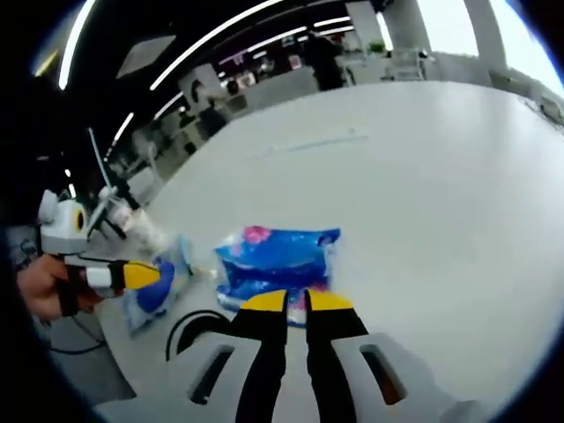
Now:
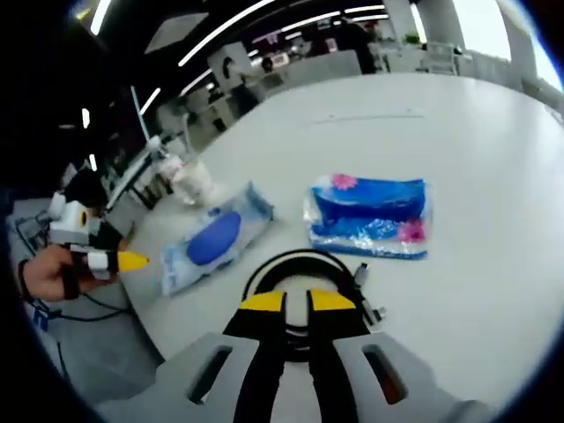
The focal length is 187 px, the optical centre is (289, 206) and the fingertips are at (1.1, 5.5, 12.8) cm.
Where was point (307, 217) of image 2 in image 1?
[214, 277]
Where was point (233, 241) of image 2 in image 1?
[166, 293]
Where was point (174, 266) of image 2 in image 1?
[129, 310]
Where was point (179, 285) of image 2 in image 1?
[134, 326]
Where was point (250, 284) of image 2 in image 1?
[172, 335]
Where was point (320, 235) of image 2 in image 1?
[226, 295]
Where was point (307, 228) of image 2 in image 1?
[214, 289]
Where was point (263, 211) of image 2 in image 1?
[186, 266]
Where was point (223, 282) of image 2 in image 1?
[161, 328]
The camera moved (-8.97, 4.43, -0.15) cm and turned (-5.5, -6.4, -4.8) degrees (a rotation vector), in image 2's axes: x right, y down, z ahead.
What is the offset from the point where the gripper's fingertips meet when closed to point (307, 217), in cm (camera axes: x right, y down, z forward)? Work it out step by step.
Same point in image 1: (214, 277)
Lens distortion: too large to triangulate
Estimated depth: about 20.9 cm
Right of the camera = (x - centre x) * depth / focal length = (307 - 289) * 20.9 / 187 = 2.0 cm
Down from the camera = (y - centre y) * depth / focal length = (217 - 206) * 20.9 / 187 = 1.2 cm
Offset = (right, down, depth) - fingertips = (2.0, 1.2, 20.9) - (1.1, 5.5, 12.8) = (0.9, -4.3, 8.1) cm
Would closing now pinch that exact spot? no
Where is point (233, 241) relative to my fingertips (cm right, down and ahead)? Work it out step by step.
Same point in image 1: (166, 293)
Lens distortion: too large to triangulate
Estimated depth: about 24.3 cm
Right of the camera: about -7.7 cm
Down from the camera: about 4.6 cm
Offset = (right, down, depth) - fingertips = (-7.7, 4.6, 24.3) - (1.1, 5.5, 12.8) = (-8.8, -0.9, 11.5) cm
Would closing now pinch that exact spot? no
